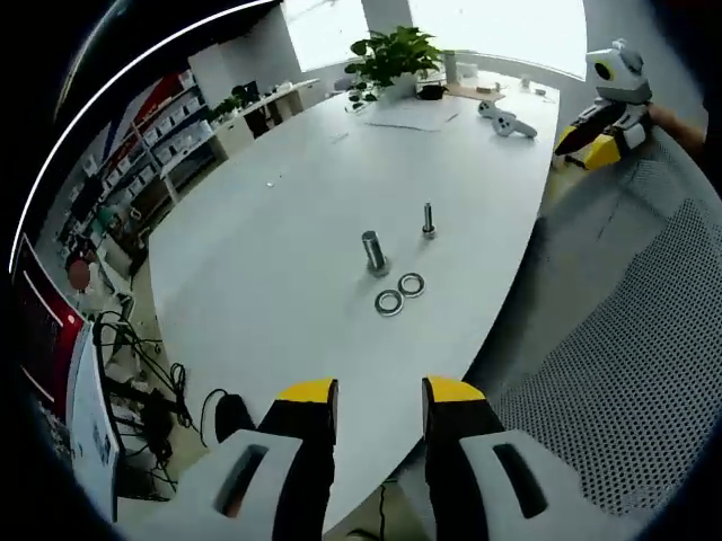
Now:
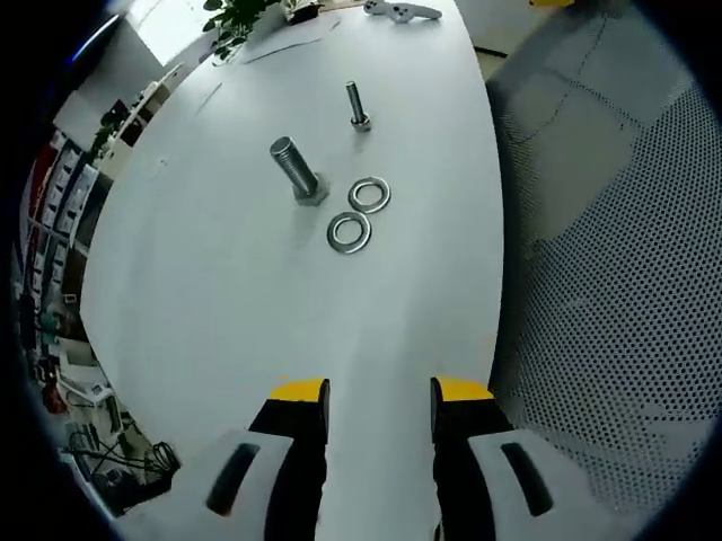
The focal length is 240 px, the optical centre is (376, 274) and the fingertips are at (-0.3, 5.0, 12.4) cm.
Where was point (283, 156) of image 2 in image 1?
[368, 243]
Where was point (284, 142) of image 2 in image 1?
[371, 235]
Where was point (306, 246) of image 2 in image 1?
[360, 300]
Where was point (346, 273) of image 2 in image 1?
[376, 329]
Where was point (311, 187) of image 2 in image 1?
[379, 265]
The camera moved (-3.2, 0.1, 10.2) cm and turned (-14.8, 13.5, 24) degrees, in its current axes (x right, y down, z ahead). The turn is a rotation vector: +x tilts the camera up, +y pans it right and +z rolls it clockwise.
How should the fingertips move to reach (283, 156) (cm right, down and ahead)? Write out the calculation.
Same point in image 1: (368, 243)
Lens distortion: too large to triangulate
Depth ~ 14.4 cm
Right of the camera ~ -6.5 cm
Down from the camera ~ -8.3 cm
From the fingertips = (right, down, depth) - fingertips = (-6.5, -8.3, 14.4) - (-0.3, 5.0, 12.4) = (-6.2, -13.3, 2.0) cm
Is that point where the fingertips would close? no
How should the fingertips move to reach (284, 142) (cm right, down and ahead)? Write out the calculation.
Same point in image 1: (371, 235)
Lens distortion: too large to triangulate
Depth ~ 14.1 cm
Right of the camera ~ -6.4 cm
Down from the camera ~ -9.3 cm
From the fingertips = (right, down, depth) - fingertips = (-6.4, -9.3, 14.1) - (-0.3, 5.0, 12.4) = (-6.1, -14.3, 1.7) cm
Is that point where the fingertips would close? no
